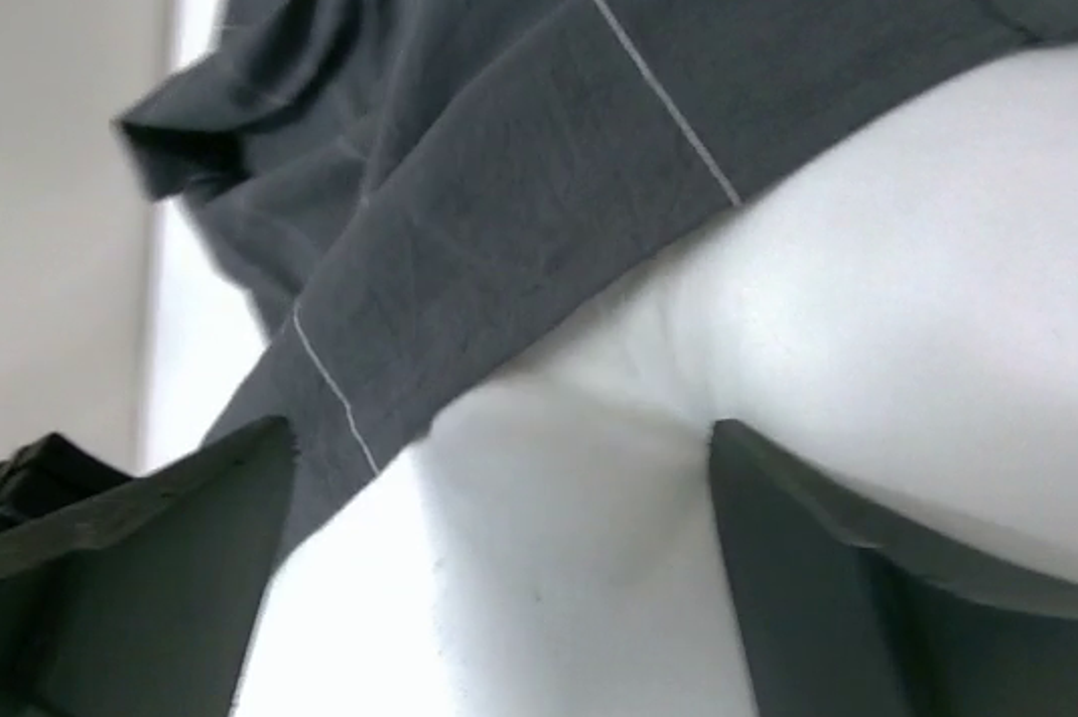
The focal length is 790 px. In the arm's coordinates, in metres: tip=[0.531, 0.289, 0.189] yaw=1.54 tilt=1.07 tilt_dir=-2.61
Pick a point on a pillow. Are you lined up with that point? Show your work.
Pillow: at (875, 299)
Where the gripper would land if lowered straight down: (571, 424)
Error right in the image ≈ 0.060 m
Error up in the image ≈ 0.026 m
Image right, in the arm's axes = (cos(yaw), sin(yaw)) = (cos(1.54), sin(1.54)) = (0.031, 1.000)
Image up, in the arm's axes = (-sin(yaw), cos(yaw)) = (-1.000, 0.031)
Move = error right × image right + error up × image up = 0.060 × (0.031, 1.000) + 0.026 × (-1.000, 0.031) = (-0.024, 0.061) m
Target = tip + move = (0.531, 0.289) + (-0.024, 0.061) = (0.507, 0.350) m
Length of the move = √((-0.024)² + 0.061²) = 0.066 m
Lined up (within 0.02 m)? 0.066 ≥ 0.02, so no
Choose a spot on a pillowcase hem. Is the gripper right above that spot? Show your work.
Pillowcase hem: at (472, 381)
Where the gripper would land if lowered straight down: (571, 424)
Error right in the image ≈ -0.010 m
Error up in the image ≈ 0.010 m
Image right, in the arm's axes = (cos(yaw), sin(yaw)) = (cos(1.54), sin(1.54)) = (0.031, 1.000)
Image up, in the arm's axes = (-sin(yaw), cos(yaw)) = (-1.000, 0.031)
Move = error right × image right + error up × image up = -0.010 × (0.031, 1.000) + 0.010 × (-1.000, 0.031) = (-0.010, -0.010) m
Target = tip + move = (0.531, 0.289) + (-0.010, -0.010) = (0.521, 0.279) m
Length of the move = √((-0.010)² + (-0.010)²) = 0.014 m
Lined up (within 0.02 m)? 0.014 < 0.02, so yes
